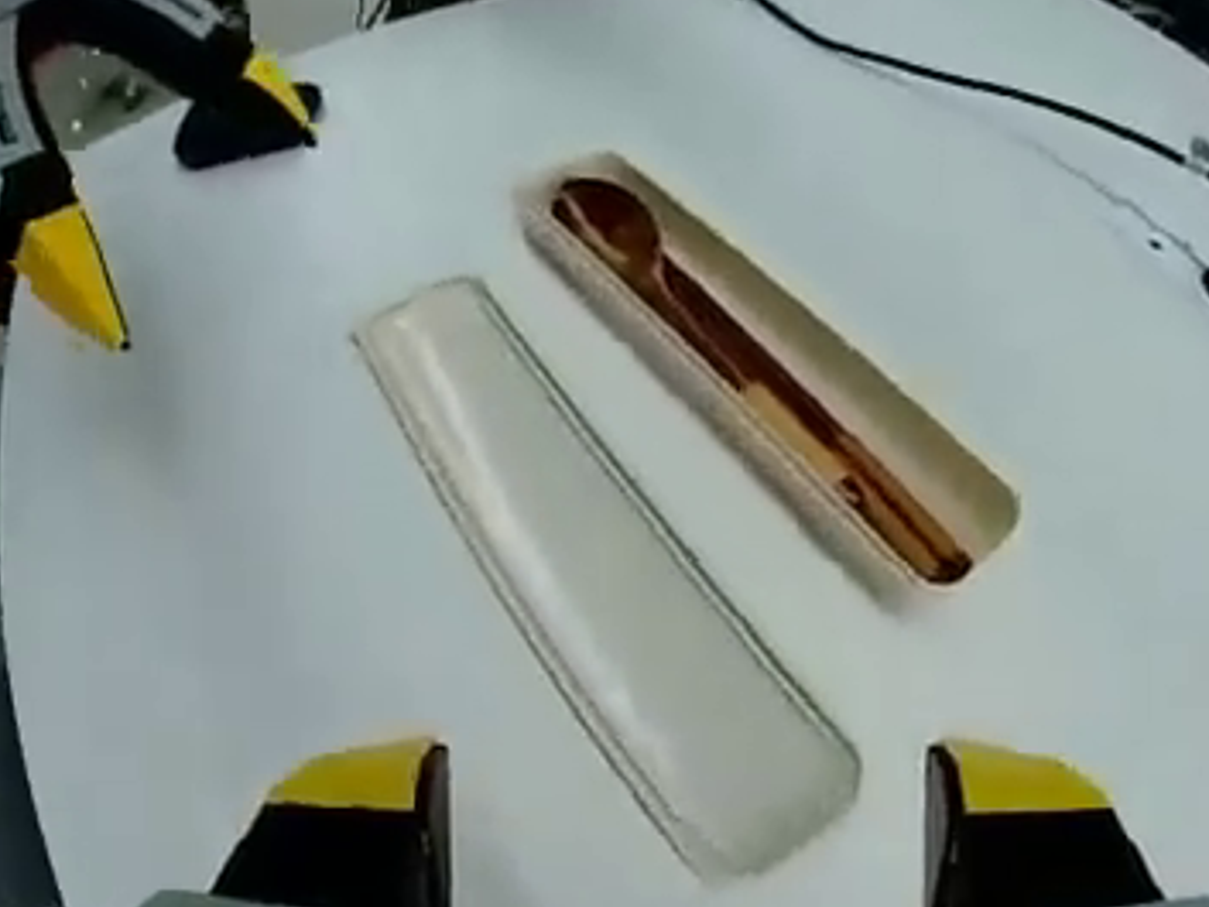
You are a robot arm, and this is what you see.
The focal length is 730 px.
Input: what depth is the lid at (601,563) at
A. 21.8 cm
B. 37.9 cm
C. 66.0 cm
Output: A
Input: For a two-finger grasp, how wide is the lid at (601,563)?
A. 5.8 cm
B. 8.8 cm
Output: A
